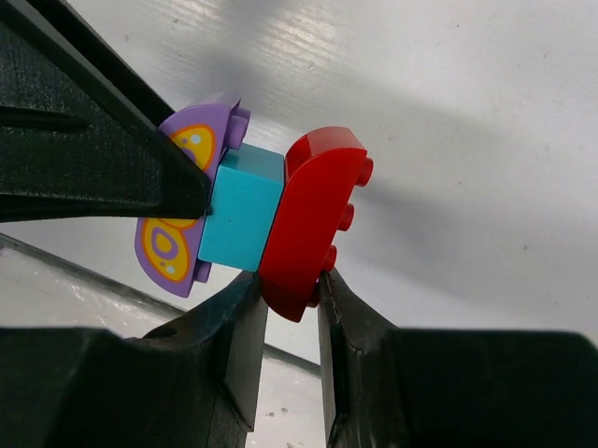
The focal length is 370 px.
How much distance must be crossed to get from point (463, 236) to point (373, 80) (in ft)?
0.372

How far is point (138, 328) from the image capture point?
0.276 metres

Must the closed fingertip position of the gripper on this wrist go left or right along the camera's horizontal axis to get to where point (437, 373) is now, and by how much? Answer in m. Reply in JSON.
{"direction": "right", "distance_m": 0.017}

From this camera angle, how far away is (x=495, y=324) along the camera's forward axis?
0.814ft

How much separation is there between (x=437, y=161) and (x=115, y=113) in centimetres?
18.8

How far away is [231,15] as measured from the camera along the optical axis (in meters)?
0.217

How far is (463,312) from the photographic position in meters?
0.248

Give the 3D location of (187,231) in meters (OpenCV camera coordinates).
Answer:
(-0.037, 0.003, 0.113)

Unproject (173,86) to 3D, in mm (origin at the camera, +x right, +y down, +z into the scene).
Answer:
(-84, -86, 231)

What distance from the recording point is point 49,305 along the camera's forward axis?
0.917ft

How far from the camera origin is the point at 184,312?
0.898 ft

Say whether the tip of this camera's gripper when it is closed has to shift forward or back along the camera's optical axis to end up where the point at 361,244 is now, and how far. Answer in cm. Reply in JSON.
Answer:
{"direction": "forward", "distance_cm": 9.5}

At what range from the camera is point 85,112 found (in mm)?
86

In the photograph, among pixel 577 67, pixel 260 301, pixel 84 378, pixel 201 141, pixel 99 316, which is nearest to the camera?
pixel 84 378

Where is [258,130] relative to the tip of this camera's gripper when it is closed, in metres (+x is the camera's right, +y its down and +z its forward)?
(-0.025, -0.077, 0.083)

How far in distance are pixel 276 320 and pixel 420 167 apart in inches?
5.70

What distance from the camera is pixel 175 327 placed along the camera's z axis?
0.080 m

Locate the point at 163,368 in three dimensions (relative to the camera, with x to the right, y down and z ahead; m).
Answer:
(-0.018, 0.019, 0.046)

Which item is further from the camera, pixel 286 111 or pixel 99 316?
pixel 99 316

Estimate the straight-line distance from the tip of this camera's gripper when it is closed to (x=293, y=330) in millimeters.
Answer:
131

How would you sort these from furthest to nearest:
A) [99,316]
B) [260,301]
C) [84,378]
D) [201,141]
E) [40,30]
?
[99,316], [260,301], [201,141], [40,30], [84,378]

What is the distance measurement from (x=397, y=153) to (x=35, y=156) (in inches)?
7.36

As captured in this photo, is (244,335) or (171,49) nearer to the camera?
(244,335)

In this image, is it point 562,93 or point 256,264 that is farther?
point 562,93

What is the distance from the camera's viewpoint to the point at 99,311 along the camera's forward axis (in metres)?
0.276

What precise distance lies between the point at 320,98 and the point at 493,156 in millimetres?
111

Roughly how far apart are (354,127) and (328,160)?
0.426 ft
